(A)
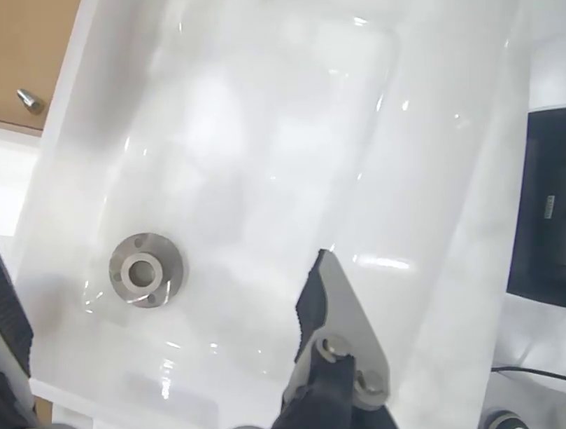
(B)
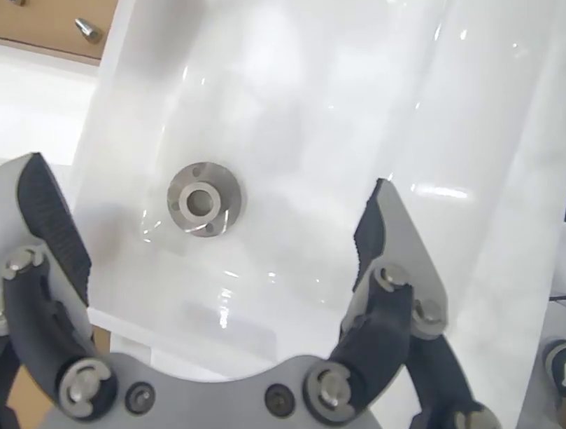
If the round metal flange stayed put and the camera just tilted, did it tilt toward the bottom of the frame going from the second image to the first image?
no
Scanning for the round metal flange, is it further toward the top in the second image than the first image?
yes
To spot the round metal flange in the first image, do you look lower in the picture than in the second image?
yes
